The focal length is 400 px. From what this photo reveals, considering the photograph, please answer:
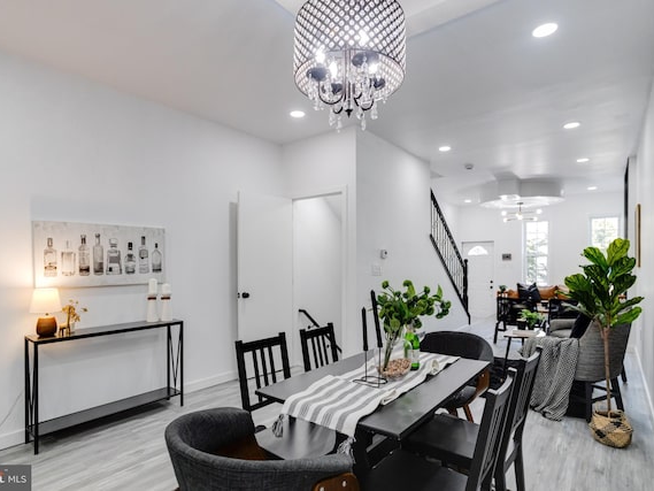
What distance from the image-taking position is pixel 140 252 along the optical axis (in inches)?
146

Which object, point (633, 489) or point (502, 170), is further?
point (502, 170)

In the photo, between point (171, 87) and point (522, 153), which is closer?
point (171, 87)

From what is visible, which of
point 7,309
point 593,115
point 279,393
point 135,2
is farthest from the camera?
point 593,115

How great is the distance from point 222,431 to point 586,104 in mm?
4345

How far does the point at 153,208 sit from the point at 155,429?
1.97 m

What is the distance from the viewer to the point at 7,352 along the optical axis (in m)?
2.91

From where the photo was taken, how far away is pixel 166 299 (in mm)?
3706

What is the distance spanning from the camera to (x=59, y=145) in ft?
10.6

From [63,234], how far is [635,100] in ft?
17.3

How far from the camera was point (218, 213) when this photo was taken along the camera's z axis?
442cm

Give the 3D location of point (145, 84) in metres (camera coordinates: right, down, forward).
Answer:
(-1.59, -1.41, 3.47)

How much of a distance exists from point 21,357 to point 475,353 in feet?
11.1

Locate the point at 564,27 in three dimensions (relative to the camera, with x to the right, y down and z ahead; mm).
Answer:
(1562, -1435, 2656)

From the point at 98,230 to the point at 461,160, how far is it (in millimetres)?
4994

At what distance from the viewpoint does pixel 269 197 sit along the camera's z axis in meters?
4.78

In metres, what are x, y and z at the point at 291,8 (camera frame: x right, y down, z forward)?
(-0.22, -1.48, 2.49)

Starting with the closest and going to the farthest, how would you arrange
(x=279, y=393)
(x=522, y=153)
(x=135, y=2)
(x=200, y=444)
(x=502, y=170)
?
(x=200, y=444), (x=279, y=393), (x=135, y=2), (x=522, y=153), (x=502, y=170)

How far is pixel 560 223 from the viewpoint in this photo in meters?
9.52

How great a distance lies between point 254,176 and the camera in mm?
4847

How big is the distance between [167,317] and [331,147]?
261 cm

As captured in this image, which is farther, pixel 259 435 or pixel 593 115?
pixel 593 115

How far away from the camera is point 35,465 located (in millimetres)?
2631
